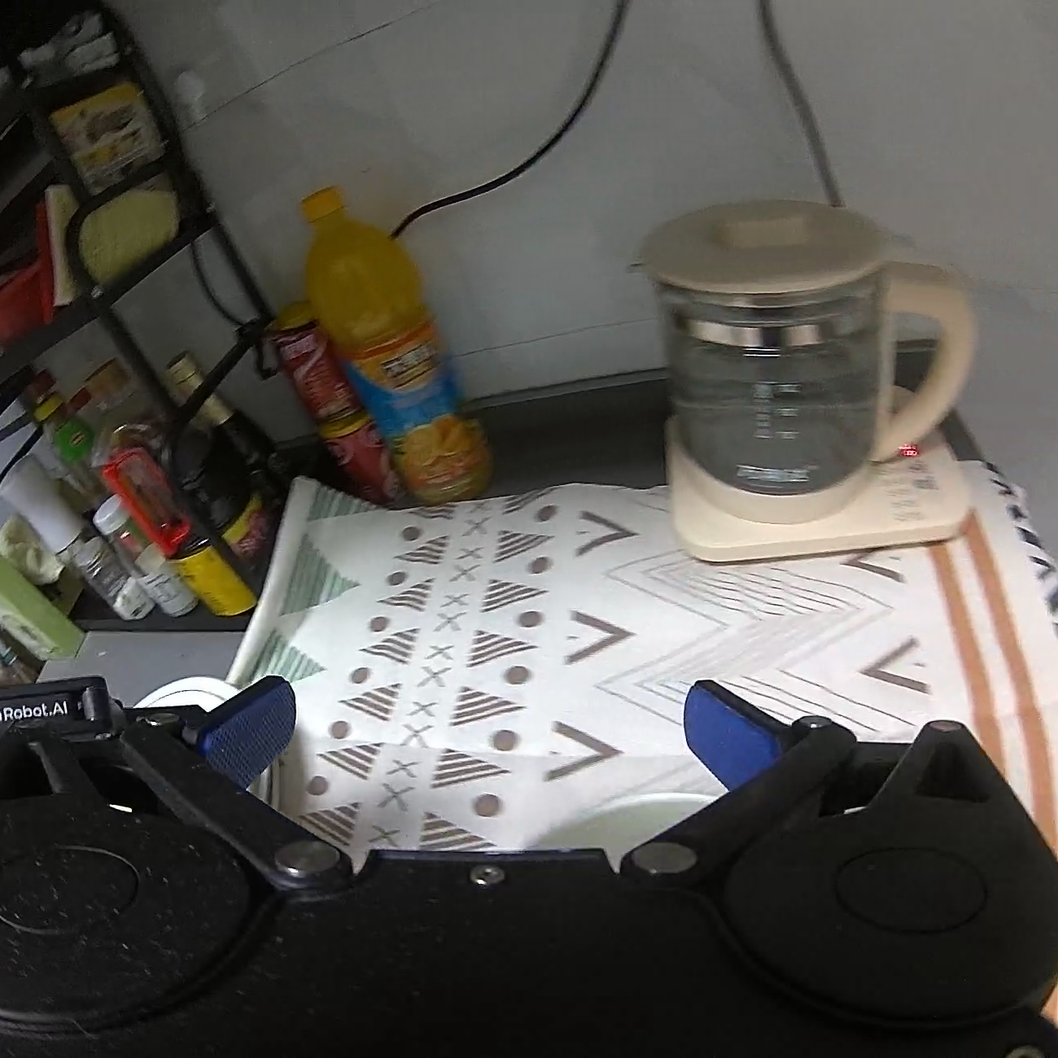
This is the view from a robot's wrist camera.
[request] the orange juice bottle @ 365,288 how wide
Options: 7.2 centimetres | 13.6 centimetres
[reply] 7.2 centimetres
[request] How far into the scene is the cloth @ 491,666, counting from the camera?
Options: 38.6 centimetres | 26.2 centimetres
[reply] 38.6 centimetres
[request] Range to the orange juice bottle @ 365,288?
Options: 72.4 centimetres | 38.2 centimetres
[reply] 38.2 centimetres
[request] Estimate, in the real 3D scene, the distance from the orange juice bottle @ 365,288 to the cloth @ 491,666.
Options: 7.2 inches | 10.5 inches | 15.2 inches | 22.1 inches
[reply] 10.5 inches
